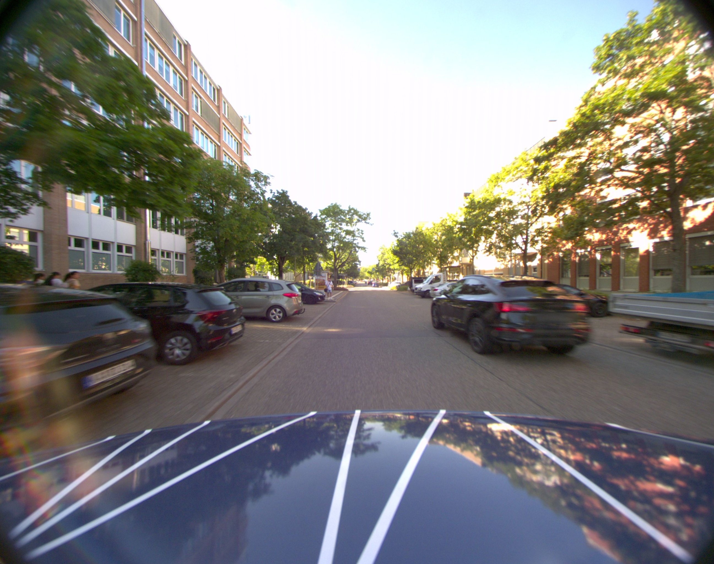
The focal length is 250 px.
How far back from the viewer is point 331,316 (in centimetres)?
1196

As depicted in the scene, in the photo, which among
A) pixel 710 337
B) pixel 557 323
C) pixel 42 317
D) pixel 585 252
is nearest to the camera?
pixel 42 317

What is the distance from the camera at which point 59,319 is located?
2408 millimetres

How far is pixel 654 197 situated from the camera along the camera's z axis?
1096cm

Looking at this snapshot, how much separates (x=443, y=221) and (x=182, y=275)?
35.4 m

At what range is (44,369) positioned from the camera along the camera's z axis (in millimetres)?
2155

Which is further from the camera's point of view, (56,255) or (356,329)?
(56,255)

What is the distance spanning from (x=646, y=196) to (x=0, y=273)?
81.1ft

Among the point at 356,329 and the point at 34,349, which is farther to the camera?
the point at 356,329

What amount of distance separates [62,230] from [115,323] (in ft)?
58.7

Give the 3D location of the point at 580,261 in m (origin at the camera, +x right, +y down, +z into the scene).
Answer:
(18.60, -1.94, 21.01)

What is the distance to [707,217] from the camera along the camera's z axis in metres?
13.2

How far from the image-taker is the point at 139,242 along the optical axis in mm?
19051

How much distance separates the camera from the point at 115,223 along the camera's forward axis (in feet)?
57.4

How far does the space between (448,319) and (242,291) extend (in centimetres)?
699

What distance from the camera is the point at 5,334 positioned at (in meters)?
2.09

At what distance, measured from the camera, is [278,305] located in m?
9.04

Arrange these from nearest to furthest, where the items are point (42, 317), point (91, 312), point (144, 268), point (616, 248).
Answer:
1. point (42, 317)
2. point (91, 312)
3. point (144, 268)
4. point (616, 248)

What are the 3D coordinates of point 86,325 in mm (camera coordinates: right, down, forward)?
(-2861, 434, 2641)

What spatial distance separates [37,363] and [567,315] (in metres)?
5.85

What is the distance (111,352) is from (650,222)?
2511cm

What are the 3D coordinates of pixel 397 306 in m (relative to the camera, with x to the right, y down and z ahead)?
(2.39, 1.32, 15.13)

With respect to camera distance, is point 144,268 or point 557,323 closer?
point 557,323
